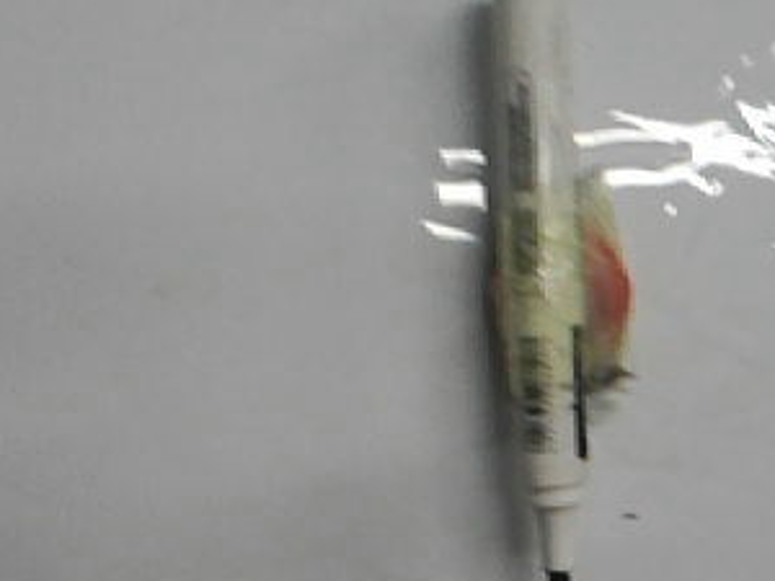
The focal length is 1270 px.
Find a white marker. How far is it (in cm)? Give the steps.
Location: (538, 290)
Endpoints: (497, 265), (582, 261)
Size in pixels = √((582 - 497)² + (265 - 261)²) = 85 px
True size ≈ 1.7 cm
Distance = focal length · true size / size in pixels = 1270 · 1.7 / 85 = 25.4 cm
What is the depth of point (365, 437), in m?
0.27
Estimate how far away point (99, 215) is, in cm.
25.6
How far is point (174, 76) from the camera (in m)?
0.25
